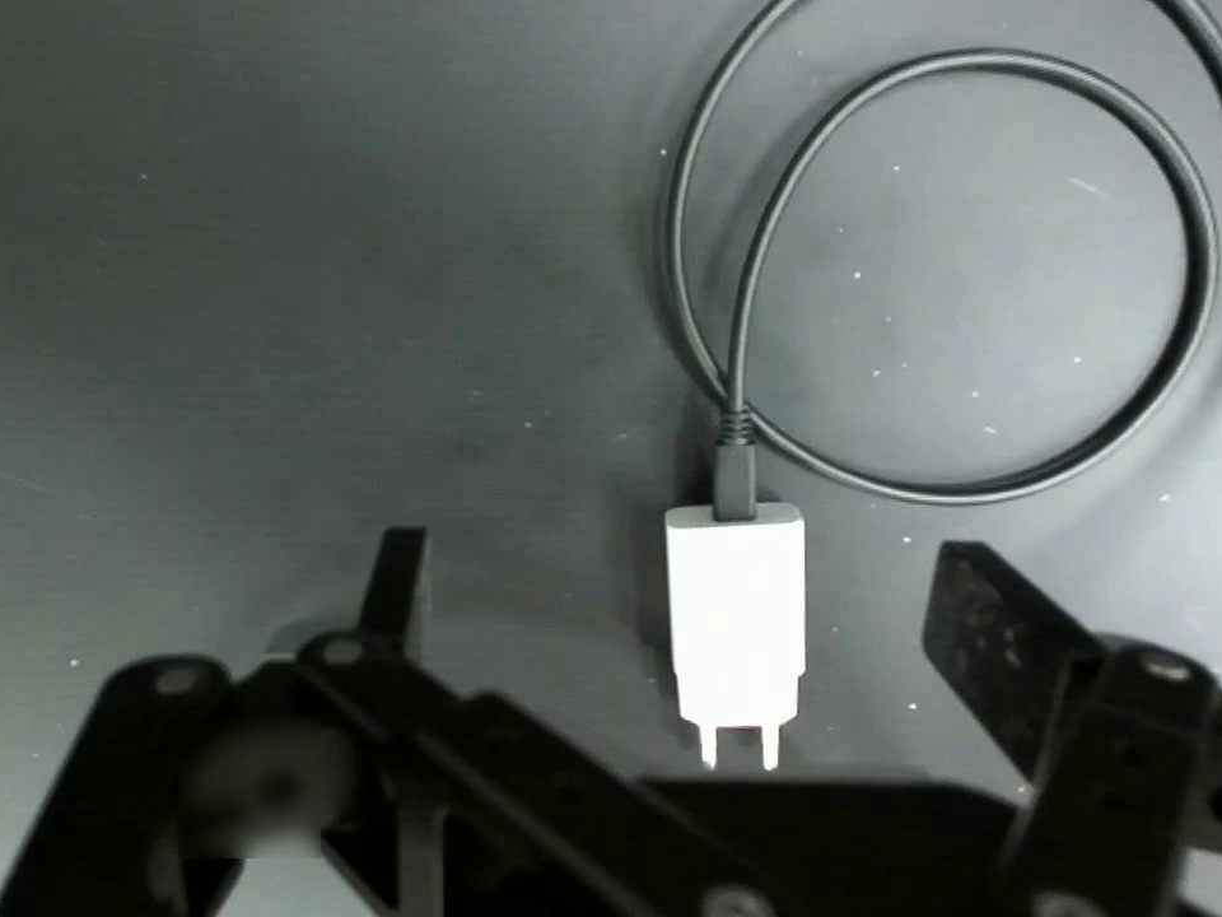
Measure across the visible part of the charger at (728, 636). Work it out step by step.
Physical size ≈ 3.8 cm
Edges: (672, 638), (803, 634)
Size in the image = √((803 − 672)² + (638 − 634)²) = 131 px
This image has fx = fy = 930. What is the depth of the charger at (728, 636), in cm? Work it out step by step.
Depth = focal length × physical size / size in the image = 930 × 3.8 / 131 = 27.0 cm
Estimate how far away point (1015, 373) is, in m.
0.27
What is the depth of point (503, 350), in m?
0.28
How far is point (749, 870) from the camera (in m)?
0.07
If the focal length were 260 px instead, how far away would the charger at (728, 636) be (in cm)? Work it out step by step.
Depth = focal length × physical size / size in the image = 260 × 3.8 / 131 = 7.5 cm
